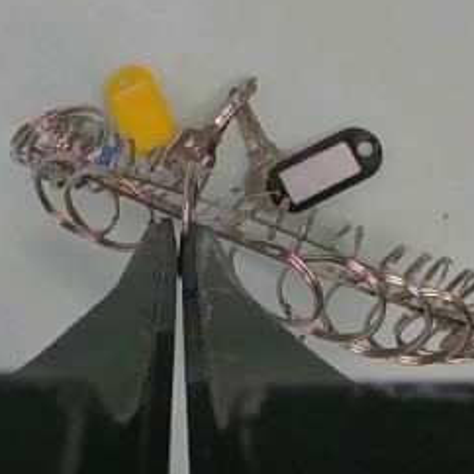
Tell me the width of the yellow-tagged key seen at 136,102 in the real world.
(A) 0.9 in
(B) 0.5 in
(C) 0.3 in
A
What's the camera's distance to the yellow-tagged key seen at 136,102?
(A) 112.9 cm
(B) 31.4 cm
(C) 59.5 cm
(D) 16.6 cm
B
